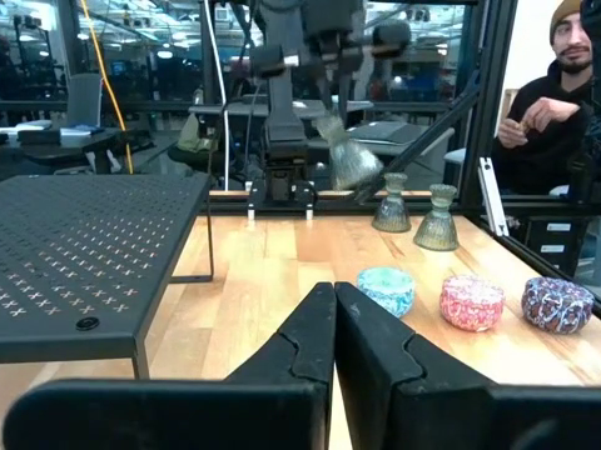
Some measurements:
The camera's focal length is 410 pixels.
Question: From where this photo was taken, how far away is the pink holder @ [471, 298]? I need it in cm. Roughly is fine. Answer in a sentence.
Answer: It's about 41 cm away.

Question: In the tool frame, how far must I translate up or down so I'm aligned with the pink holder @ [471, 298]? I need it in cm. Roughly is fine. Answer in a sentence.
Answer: The gripper should go 15 cm down.

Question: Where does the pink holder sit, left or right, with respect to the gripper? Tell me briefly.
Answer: Looks like right.

